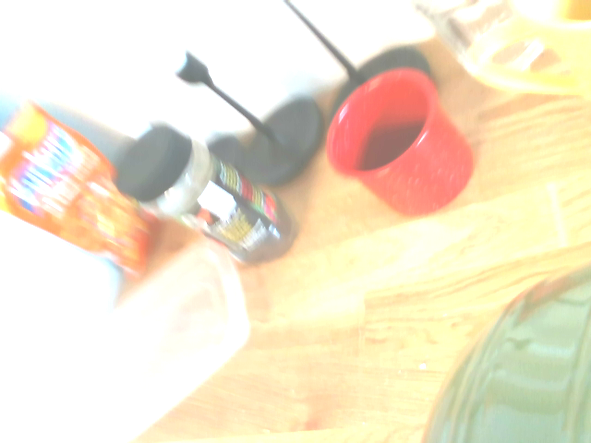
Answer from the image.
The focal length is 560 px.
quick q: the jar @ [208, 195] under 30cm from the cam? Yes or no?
no
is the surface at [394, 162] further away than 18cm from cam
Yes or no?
yes
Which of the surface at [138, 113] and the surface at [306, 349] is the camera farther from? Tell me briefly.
The surface at [138, 113], I'd say.
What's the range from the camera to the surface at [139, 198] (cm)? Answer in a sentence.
I'd say 43.4cm.
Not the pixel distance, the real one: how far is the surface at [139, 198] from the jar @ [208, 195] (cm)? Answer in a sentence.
I get 5.2cm.
